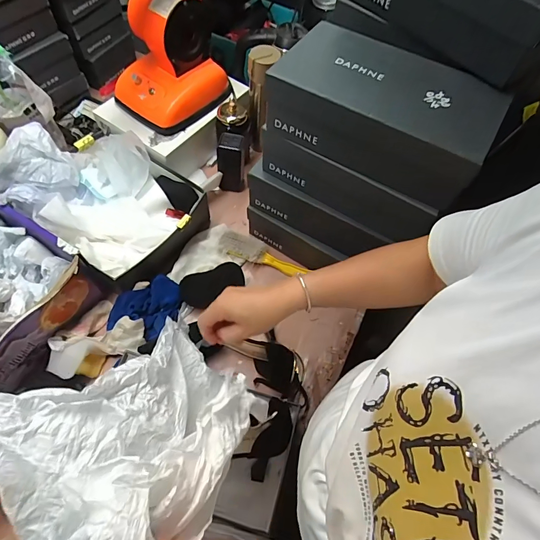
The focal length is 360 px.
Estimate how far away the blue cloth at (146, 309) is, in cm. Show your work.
Edge pixels: (112, 308), (180, 308)
True size: about 13.0 cm
Size in pixels = 180 - 112 = 68 px
Depth = focal length * true size / size in pixels = 360 * 13.0 / 68 = 68.8 cm
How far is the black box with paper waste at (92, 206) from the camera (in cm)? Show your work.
Edge pixels: (14, 130), (176, 259)
True size: about 41.7 cm
Size in pixels = sqrt((176 - 14)^2 + (259 - 130)^2) = 207 px
Depth = focal length * true size / size in pixels = 360 * 41.7 / 207 = 72.5 cm
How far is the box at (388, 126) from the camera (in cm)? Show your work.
Edge pixels: (271, 67), (482, 163)
True size: about 33.2 cm
Size in pixels = sqrt((482 - 271)^2 + (163 - 67)^2) = 232 px
Depth = focal length * true size / size in pixels = 360 * 33.2 / 232 = 51.5 cm
